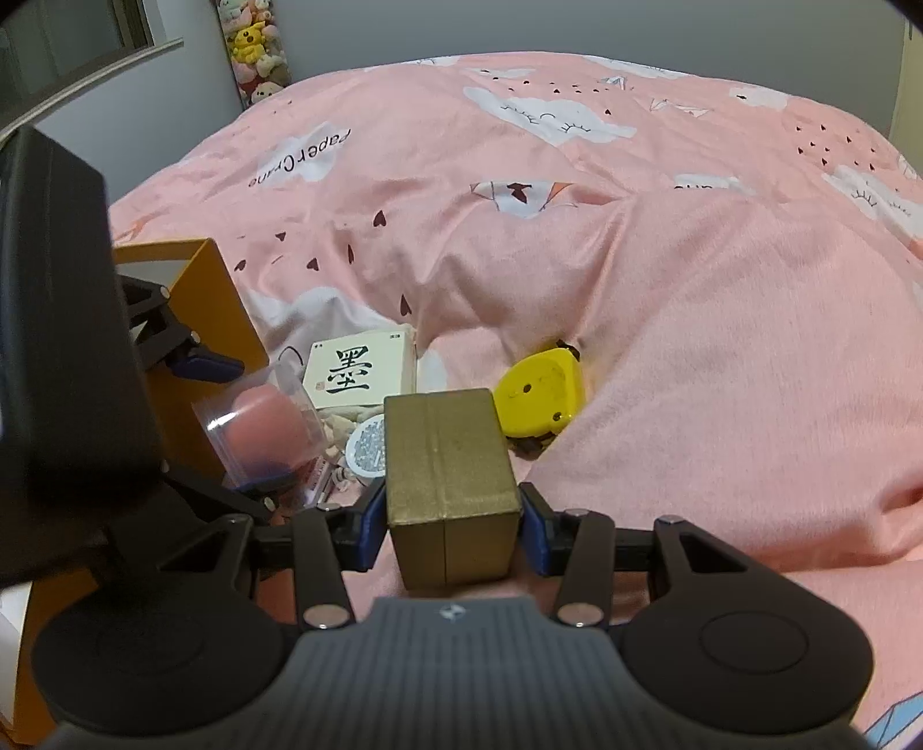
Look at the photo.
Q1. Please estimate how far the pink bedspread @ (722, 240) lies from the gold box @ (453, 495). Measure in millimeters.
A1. 178 mm.

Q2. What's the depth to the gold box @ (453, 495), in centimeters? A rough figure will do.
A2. 12 cm.

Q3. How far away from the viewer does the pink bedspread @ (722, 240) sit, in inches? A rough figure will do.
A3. 7 in.

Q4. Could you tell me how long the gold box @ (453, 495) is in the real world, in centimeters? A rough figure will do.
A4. 6 cm.

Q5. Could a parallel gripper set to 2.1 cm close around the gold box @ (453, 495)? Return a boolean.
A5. False

